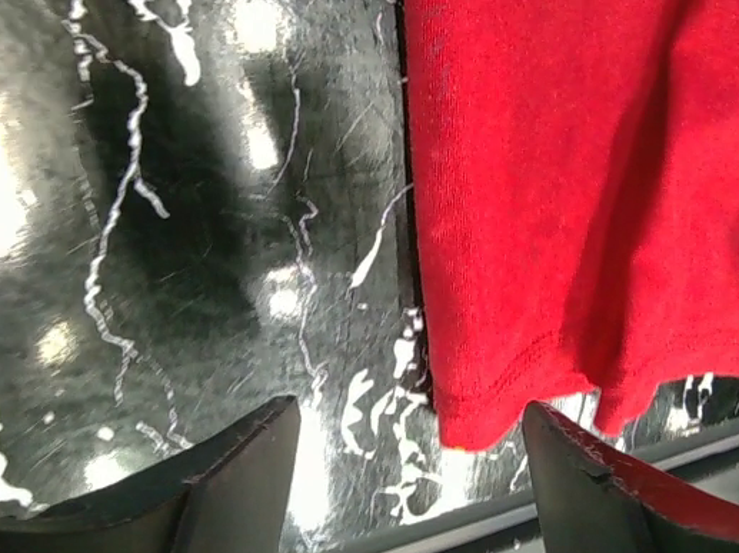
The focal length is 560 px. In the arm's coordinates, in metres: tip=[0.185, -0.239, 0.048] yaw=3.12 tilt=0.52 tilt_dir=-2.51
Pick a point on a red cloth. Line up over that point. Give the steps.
Red cloth: at (639, 167)
Spot straight below the gripper: (360, 343)
Offset right in the picture ~ 0.092 m
Offset up in the picture ~ 0.050 m
Picture right, in the arm's axes = (cos(yaw), sin(yaw)) = (cos(3.12), sin(3.12)) = (-1.000, 0.022)
Picture up, in the arm's axes = (-sin(yaw), cos(yaw)) = (-0.022, -1.000)
Move = offset right * picture right + offset up * picture up = 0.092 * (-1.000, 0.022) + 0.050 * (-0.022, -1.000) = (-0.093, -0.048) m
Target = tip + move = (0.185, -0.239) + (-0.093, -0.048) = (0.092, -0.287) m
Length of the move = sqrt((-0.093)**2 + (-0.048)**2) = 0.105 m
Lined up to begin with (within 0.02 m)? 0.105 >= 0.02, so no
